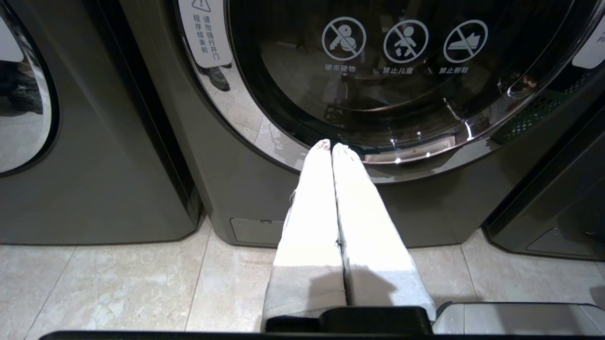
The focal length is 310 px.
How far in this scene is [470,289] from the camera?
0.736 m

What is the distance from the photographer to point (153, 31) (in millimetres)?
365

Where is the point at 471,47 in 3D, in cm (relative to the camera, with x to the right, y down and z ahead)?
(20.7, -15.4, 38.1)

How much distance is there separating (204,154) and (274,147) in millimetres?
127

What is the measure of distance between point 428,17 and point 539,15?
13.1cm

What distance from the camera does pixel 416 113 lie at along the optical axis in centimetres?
45.9

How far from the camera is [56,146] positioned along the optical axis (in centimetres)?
51.4

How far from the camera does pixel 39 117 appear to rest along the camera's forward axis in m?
0.460

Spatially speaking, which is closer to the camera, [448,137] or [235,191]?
[448,137]

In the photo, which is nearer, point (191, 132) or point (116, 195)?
point (191, 132)

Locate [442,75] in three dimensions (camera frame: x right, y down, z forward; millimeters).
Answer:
(182, -127, 409)

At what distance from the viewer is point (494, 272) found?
2.505 ft

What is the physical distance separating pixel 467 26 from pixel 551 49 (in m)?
0.121

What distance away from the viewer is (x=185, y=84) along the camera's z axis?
41.4 centimetres

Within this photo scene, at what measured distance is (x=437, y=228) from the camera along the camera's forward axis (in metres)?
0.718

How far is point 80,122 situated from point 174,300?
17.58 inches

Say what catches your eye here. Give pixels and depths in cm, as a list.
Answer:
- round door [401, 71]: 40.2 cm

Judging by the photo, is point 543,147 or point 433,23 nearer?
point 433,23
